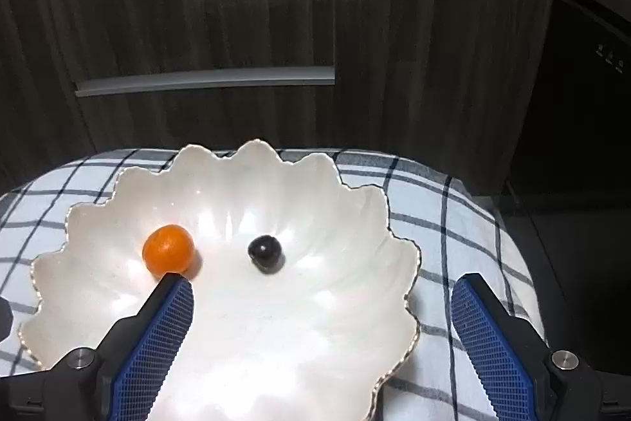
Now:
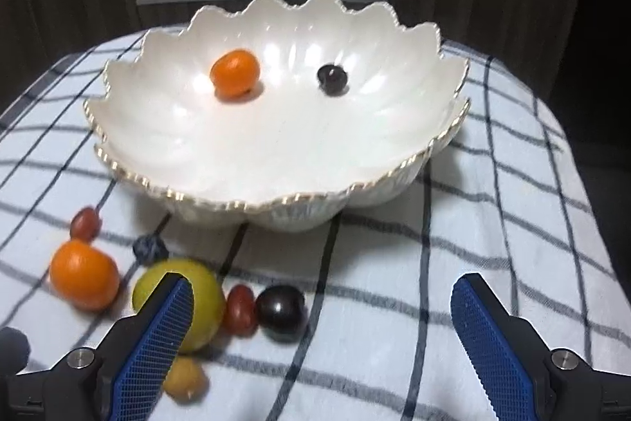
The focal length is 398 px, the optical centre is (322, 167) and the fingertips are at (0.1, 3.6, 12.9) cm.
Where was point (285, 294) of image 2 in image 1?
out of view
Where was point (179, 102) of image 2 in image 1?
[114, 285]
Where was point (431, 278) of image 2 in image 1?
out of view
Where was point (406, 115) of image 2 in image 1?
[352, 302]
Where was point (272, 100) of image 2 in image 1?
[209, 281]
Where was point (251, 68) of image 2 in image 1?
[183, 249]
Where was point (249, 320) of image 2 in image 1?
out of view
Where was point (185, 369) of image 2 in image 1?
out of view
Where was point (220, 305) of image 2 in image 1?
out of view
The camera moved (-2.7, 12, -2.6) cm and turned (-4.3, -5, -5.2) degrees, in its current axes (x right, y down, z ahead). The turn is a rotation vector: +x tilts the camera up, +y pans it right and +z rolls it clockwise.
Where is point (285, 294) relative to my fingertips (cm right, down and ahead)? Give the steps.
Match in image 1: out of view, so can't triangulate
Depth ≈ 19.3 cm
Right of the camera ≈ -1.8 cm
Down from the camera ≈ 6.4 cm
Offset = (right, down, depth) − fingertips = (-1.8, 6.4, 19.3) − (0.1, 3.6, 12.9) = (-1.9, 2.8, 6.4) cm
Between the fingers? no
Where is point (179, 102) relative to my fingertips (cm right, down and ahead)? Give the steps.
Match in image 1: (114, 285)
Lens distortion: too large to triangulate
Depth ≈ 33.8 cm
Right of the camera ≈ -12.8 cm
Down from the camera ≈ -5.9 cm
Offset = (right, down, depth) − fingertips = (-12.8, -5.9, 33.8) − (0.1, 3.6, 12.9) = (-12.9, -9.5, 20.9) cm
Between the fingers? no
